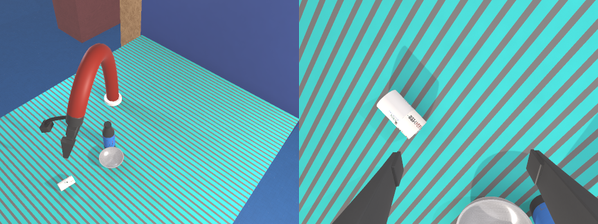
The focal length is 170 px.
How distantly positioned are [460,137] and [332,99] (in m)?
0.204

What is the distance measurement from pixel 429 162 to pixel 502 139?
0.367ft

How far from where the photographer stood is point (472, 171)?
0.252 meters

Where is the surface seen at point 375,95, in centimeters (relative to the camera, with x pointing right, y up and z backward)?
(-10.7, 2.3, -25.1)

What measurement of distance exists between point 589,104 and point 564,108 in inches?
1.07

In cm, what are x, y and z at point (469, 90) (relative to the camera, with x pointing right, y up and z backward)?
(2.7, 2.8, -22.7)

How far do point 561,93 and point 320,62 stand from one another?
33.5 centimetres

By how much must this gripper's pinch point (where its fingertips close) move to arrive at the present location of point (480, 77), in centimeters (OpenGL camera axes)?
(3.0, 7.7, -10.4)

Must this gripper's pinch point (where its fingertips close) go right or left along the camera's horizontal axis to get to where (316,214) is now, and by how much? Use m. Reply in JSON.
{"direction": "left", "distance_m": 0.259}

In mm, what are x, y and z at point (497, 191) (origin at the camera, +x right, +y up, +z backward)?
(72, -117, -253)

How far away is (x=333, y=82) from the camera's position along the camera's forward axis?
10.10 inches

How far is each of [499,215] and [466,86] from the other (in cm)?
19.8

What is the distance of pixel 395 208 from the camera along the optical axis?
0.951ft

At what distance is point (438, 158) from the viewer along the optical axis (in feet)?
0.841

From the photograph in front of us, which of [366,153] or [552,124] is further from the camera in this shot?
[366,153]

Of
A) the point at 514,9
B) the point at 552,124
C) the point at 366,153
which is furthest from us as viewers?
the point at 366,153

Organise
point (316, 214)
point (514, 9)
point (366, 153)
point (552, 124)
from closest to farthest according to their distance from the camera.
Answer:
1. point (514, 9)
2. point (552, 124)
3. point (366, 153)
4. point (316, 214)

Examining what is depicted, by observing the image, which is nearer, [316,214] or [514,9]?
[514,9]

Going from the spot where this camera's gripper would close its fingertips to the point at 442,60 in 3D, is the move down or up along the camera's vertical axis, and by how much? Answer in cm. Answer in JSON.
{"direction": "up", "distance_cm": 10.1}

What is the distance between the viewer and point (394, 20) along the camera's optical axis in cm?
22.3

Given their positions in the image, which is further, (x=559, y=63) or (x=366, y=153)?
(x=366, y=153)

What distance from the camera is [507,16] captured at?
0.662 feet

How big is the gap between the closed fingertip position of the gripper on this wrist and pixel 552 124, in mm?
160

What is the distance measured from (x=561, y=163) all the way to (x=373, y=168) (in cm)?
27.9

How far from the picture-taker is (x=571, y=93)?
20.9cm

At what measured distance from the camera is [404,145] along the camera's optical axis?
0.261 meters

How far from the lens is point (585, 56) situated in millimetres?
198
